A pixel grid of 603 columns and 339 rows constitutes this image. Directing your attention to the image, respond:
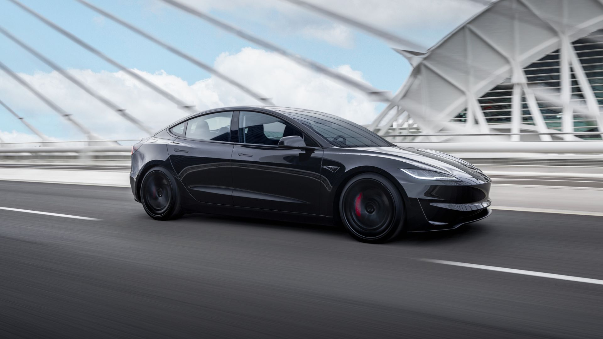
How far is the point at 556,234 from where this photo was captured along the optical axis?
544cm

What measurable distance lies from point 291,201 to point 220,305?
2.11m

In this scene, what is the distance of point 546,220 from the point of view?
20.6 feet

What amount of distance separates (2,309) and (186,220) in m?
3.25

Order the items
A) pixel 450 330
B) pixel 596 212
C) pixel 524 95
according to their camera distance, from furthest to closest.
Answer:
pixel 524 95 → pixel 596 212 → pixel 450 330

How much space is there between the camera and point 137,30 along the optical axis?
19141mm

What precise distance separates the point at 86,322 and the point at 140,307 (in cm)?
34

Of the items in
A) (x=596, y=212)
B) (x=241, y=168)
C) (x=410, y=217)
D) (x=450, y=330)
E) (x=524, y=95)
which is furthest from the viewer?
(x=524, y=95)

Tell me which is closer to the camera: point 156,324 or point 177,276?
point 156,324

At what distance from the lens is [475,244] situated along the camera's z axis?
16.3 feet

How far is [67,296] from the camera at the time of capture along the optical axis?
3.55 meters

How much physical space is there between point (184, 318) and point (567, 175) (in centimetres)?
965

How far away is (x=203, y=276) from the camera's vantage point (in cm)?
402

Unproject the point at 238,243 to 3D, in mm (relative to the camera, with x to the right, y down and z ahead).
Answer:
(-606, 715, 5152)

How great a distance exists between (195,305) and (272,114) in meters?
2.85

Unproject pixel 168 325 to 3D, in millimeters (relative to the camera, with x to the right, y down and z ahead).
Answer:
(-752, 885, 3014)

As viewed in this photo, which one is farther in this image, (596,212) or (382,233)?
(596,212)

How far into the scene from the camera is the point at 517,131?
2653 cm

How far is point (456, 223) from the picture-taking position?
4824 millimetres

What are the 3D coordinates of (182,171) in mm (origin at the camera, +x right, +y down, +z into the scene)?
(-1381, 20, 6207)

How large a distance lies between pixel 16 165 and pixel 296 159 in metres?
22.2

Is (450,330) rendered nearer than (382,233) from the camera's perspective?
Yes

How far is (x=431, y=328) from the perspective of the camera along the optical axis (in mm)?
2930
